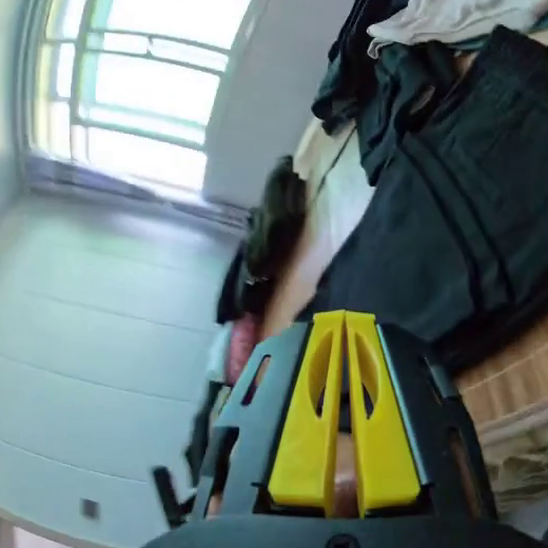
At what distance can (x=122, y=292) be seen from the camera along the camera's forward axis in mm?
2024

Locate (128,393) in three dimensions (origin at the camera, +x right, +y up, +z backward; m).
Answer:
(-0.917, -0.666, -1.613)

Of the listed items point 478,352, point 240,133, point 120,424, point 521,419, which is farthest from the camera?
point 240,133

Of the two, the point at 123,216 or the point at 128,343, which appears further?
the point at 123,216

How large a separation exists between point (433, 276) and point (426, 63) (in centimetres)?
31.4

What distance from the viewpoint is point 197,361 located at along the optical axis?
73.49 inches

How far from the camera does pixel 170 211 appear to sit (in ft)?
8.283

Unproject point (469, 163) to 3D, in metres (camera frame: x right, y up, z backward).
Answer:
(0.166, 0.107, -0.217)

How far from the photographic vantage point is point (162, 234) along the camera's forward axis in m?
2.434

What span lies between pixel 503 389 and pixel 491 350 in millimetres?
28

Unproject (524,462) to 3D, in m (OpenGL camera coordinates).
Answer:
(0.159, -0.121, -0.116)

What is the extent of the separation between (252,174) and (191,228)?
2.330 feet

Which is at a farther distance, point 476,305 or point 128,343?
point 128,343

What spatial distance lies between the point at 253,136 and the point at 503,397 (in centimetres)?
220.4

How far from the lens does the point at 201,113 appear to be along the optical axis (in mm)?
2133

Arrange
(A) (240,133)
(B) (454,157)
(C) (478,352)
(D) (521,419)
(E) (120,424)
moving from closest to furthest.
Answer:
(D) (521,419), (C) (478,352), (B) (454,157), (E) (120,424), (A) (240,133)

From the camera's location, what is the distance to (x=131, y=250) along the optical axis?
225.6 centimetres

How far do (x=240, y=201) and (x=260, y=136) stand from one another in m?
0.600

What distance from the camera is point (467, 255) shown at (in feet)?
0.618

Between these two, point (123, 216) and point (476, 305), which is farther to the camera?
point (123, 216)

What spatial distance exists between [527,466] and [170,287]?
2250 millimetres

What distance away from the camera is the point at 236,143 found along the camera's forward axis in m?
2.105

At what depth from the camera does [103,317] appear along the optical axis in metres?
1.869
